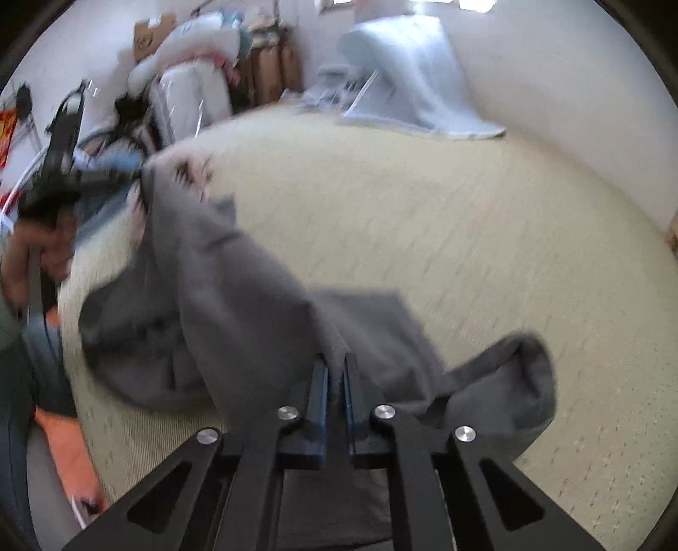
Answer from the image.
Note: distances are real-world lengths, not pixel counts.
range the point at <440, 452> to the point at <496, 407> ... 5 inches.
farther of the point at <440, 452> and the point at <148, 124> ... The point at <148, 124>.
which farther the point at <292, 201> or the point at <217, 335> ... The point at <292, 201>.
the point at <484, 145> z distance from camera ... 21 inches.
Euclidean distance the point at <148, 124> to the point at <292, 201> ... 65 inches.
